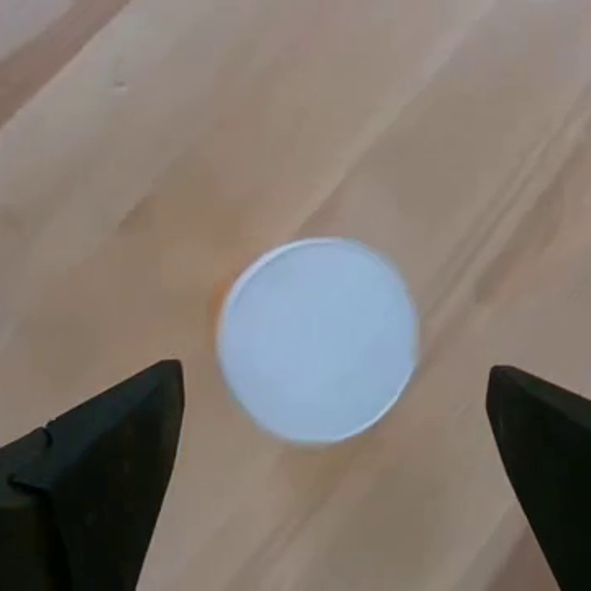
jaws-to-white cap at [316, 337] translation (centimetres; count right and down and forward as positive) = -0.6, -0.8, +1.0
